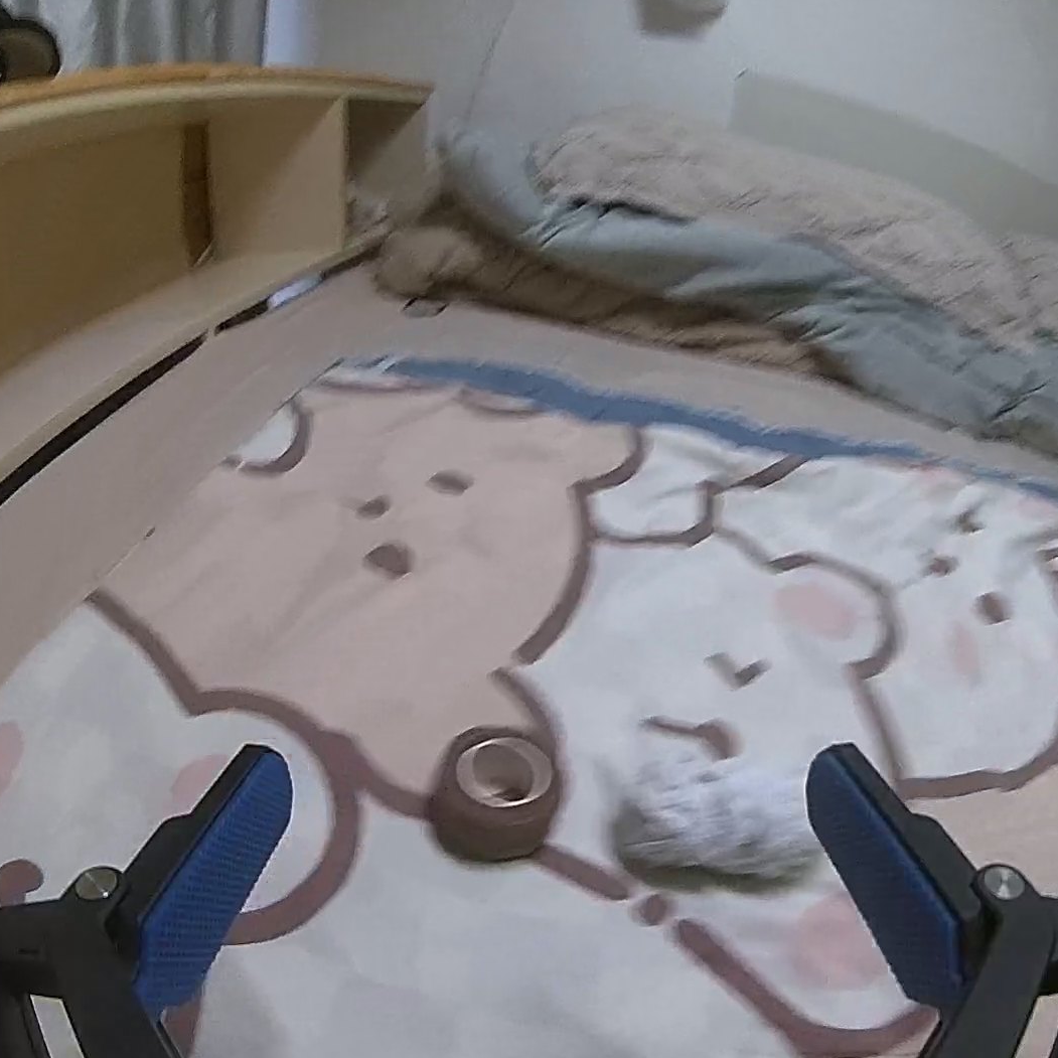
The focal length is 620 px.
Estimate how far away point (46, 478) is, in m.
0.34
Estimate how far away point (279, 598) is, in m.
0.28
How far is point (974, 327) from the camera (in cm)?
58.6
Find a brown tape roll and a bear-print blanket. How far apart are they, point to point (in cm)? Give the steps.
Brown tape roll: pixel (496, 799), depth ≈ 19.9 cm
Bear-print blanket: pixel (429, 554), depth ≈ 32.5 cm
Difference in the image plane ≈ 9.8 cm
Depth difference = 32.5 − 19.9 = 12.6 cm
Distance = √(difference in the image plane² + depth difference²) = √(9.8² + 12.6²) = 16.0 cm
